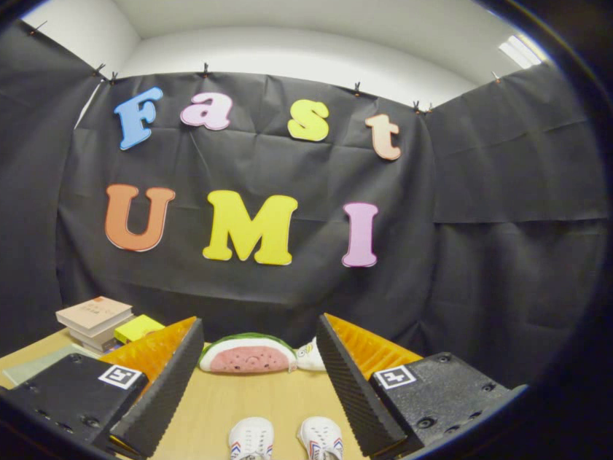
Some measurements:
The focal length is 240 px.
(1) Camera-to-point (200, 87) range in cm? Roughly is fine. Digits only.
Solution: 90
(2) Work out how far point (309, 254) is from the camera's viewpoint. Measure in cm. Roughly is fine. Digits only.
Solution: 97
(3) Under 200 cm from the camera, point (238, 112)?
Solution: Yes
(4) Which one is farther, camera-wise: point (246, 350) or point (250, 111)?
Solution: point (250, 111)
